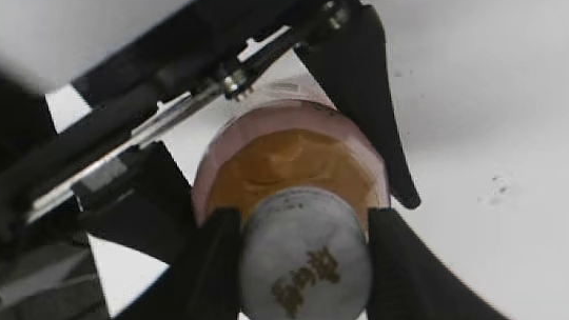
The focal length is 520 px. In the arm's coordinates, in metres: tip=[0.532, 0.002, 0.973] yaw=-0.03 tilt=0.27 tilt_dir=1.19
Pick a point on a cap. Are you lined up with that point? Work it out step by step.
Cap: pixel (306, 267)
Spot straight below the gripper: (306, 249)
Gap right in the picture: about -0.002 m
Gap up in the picture: about 0.003 m
Picture right, in the arm's axes = (cos(yaw), sin(yaw)) = (cos(-0.03), sin(-0.03)) = (1.000, -0.030)
Picture up, in the arm's axes = (-sin(yaw), cos(yaw)) = (0.030, 1.000)
Move = gap right * picture right + gap up * picture up = -0.002 * (1.000, -0.030) + 0.003 * (0.030, 1.000) = (-0.002, 0.003) m
New position = tip + move = (0.532, 0.002) + (-0.002, 0.003) = (0.530, 0.005) m
Length of the move = sqrt((-0.002)^2 + 0.003^2) = 0.004 m
Lined up (within 0.02 m)? 0.004 < 0.02, so yes
